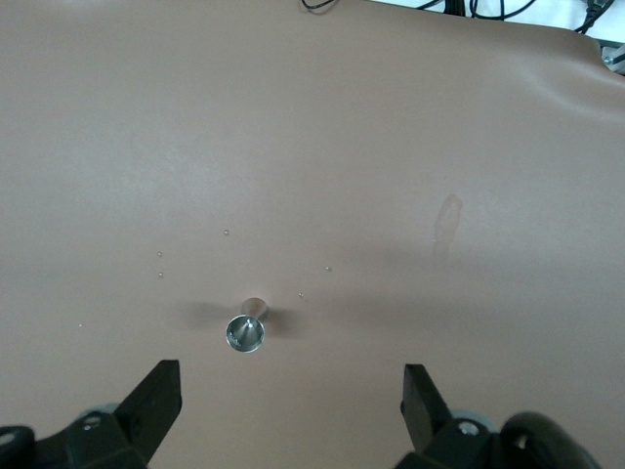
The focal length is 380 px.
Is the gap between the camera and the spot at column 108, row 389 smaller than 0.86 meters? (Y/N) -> Y
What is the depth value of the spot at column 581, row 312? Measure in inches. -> 24.5 inches
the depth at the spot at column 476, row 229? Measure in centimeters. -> 59.9 centimeters
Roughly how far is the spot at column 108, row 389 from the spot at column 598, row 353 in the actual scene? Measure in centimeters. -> 79.5 centimeters
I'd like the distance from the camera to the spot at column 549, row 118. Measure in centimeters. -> 59.4 centimeters
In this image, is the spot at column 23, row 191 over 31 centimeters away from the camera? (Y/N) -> Y
